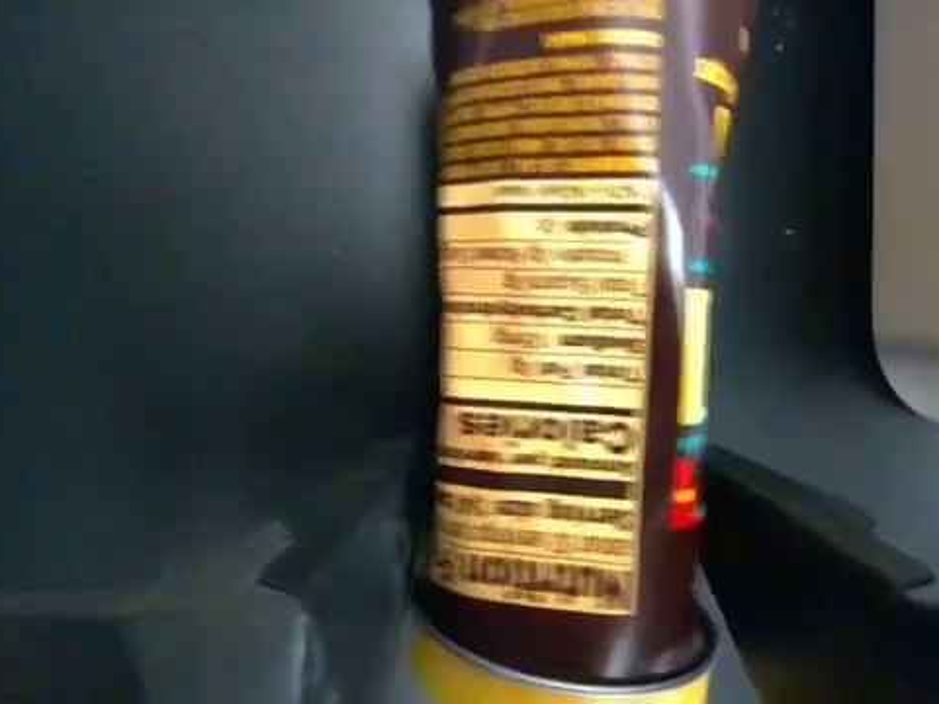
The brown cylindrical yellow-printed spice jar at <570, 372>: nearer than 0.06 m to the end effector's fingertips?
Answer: yes
